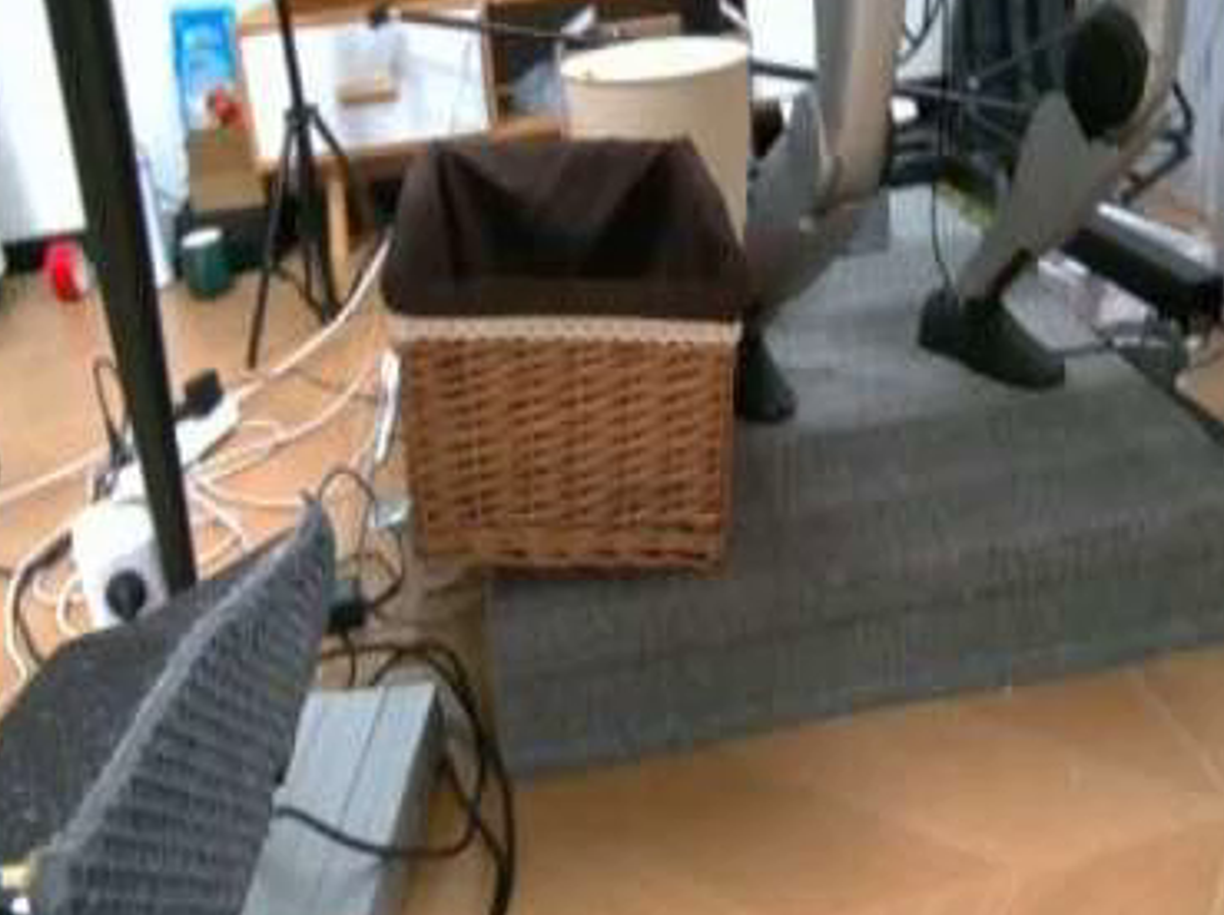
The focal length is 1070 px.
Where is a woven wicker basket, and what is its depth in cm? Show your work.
Pixel: (565, 435)
Edges: (405, 436), (727, 447)
Apparent size = sqrt((727 - 405)**2 + (447 - 436)**2) = 322 px
True size ~ 28.9 cm
Depth = focal length * true size / apparent size = 1070 * 28.9 / 322 = 96.0 cm
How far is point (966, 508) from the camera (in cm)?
107.0
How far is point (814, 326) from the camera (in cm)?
144.1
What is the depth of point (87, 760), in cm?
7.8
